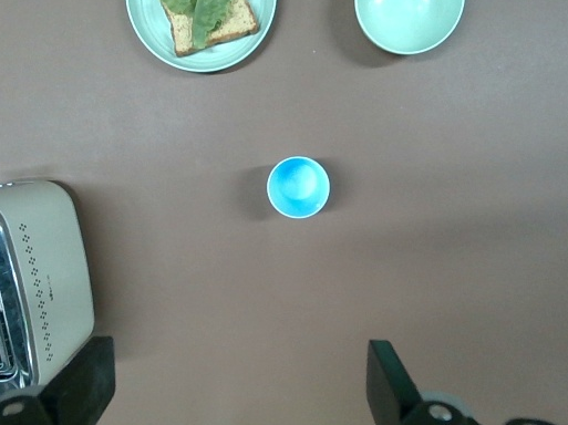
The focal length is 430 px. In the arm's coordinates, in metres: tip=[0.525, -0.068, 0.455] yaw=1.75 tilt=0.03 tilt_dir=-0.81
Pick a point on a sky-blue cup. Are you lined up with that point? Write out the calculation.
Sky-blue cup: pixel (299, 183)
Spot straight below the gripper: (270, 211)
Error right in the image: about 0.042 m
Error up in the image: about 0.042 m
Image right, in the arm's axes = (cos(yaw), sin(yaw)) = (cos(1.75), sin(1.75)) = (-0.178, 0.984)
Image up, in the arm's axes = (-sin(yaw), cos(yaw)) = (-0.984, -0.178)
Move = error right * image right + error up * image up = 0.042 * (-0.178, 0.984) + 0.042 * (-0.984, -0.178) = (-0.049, 0.034) m
New position = tip + move = (0.525, -0.068) + (-0.049, 0.034) = (0.476, -0.034) m
Distance to move = sqrt((-0.049)^2 + 0.034^2) = 0.060 m
Lined up (within 0.02 m)? 0.060 >= 0.02, so no
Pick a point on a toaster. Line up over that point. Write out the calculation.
Toaster: pixel (1, 246)
Spot straight below the gripper: (270, 211)
Error right in the image: about -0.279 m
Error up in the image: about -0.009 m
Image right, in the arm's axes = (cos(yaw), sin(yaw)) = (cos(1.75), sin(1.75)) = (-0.178, 0.984)
Image up, in the arm's axes = (-sin(yaw), cos(yaw)) = (-0.984, -0.178)
Move = error right * image right + error up * image up = -0.279 * (-0.178, 0.984) + (-0.009) * (-0.984, -0.178) = (0.059, -0.273) m
New position = tip + move = (0.525, -0.068) + (0.059, -0.273) = (0.584, -0.341) m
Distance to move = sqrt(0.059^2 + (-0.273)^2) = 0.279 m
Lined up before the move (within 0.02 m)? 0.279 >= 0.02, so no
